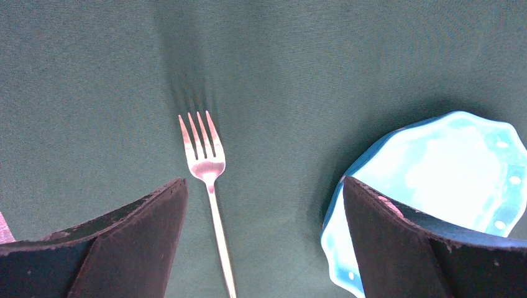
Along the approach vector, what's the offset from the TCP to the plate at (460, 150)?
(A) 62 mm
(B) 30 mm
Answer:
(A) 62 mm
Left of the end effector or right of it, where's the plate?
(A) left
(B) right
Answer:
(B) right
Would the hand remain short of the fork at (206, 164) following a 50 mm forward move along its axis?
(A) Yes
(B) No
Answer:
(B) No
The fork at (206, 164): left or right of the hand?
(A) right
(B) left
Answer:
(B) left
